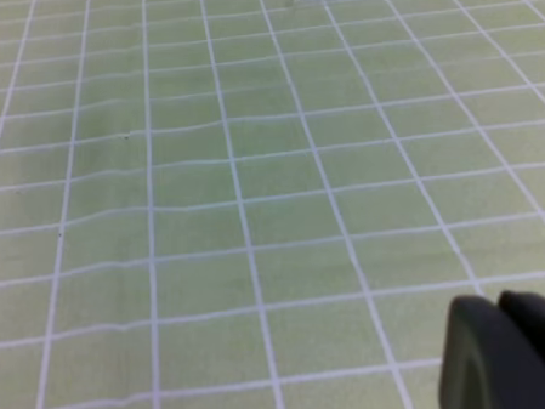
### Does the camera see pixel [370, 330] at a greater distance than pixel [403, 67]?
no

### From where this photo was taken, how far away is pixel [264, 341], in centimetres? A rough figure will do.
Its depth is about 31 centimetres.

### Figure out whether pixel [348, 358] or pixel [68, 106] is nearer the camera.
Pixel [348, 358] is the nearer one.

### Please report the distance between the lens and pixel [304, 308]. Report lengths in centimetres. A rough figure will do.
Somewhere near 33 centimetres.

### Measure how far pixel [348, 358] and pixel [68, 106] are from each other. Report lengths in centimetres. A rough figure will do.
~27 centimetres

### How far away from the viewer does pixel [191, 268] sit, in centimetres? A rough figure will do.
Roughly 35 centimetres from the viewpoint.

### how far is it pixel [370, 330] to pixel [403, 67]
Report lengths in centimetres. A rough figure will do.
Just about 24 centimetres.

